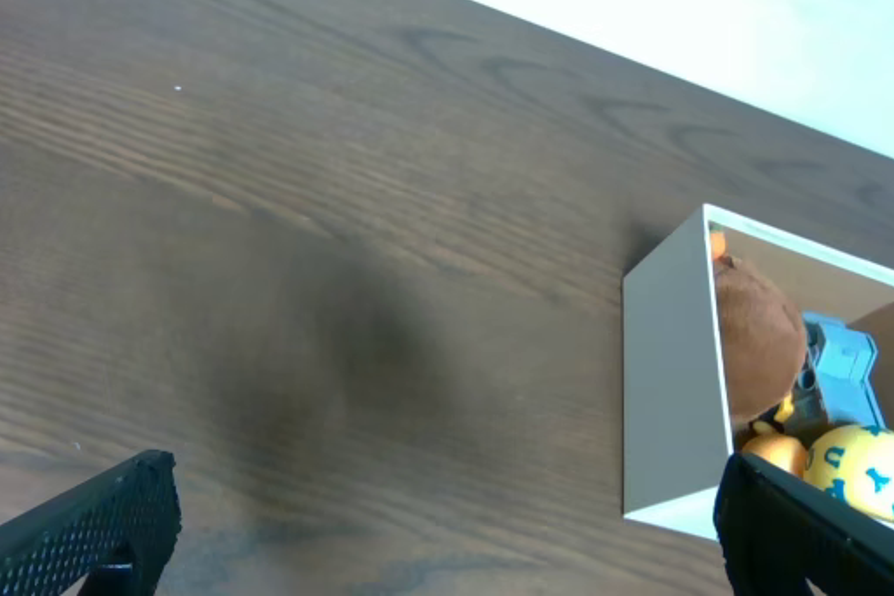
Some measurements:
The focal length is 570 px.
Measured against the claw, the ball at column 872, row 471 lies right.
